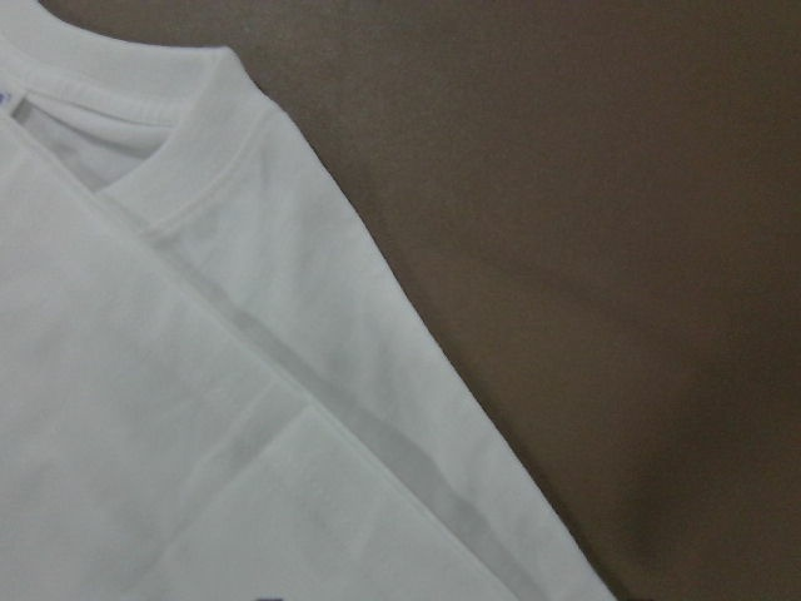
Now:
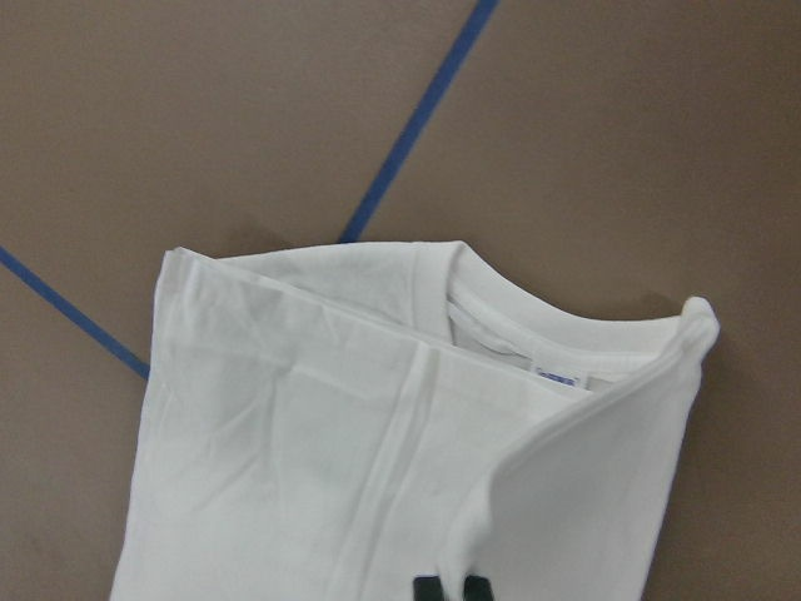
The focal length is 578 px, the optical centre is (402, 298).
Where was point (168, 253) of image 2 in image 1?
out of view
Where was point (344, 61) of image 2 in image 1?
out of view
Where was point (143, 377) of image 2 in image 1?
out of view
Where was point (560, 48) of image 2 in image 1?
out of view
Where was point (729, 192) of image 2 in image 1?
out of view
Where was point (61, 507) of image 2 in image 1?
out of view
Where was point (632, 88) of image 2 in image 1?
out of view
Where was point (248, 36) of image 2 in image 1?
out of view
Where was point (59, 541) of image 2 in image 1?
out of view
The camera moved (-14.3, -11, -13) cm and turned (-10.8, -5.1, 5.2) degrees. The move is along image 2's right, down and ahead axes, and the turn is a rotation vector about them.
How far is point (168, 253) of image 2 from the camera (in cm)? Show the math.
Same point in image 1: out of view, so can't triangulate
Depth by eye ≈ 37.2 cm
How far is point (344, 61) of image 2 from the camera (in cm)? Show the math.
Same point in image 1: out of view, so can't triangulate
Depth by eye ≈ 33.2 cm
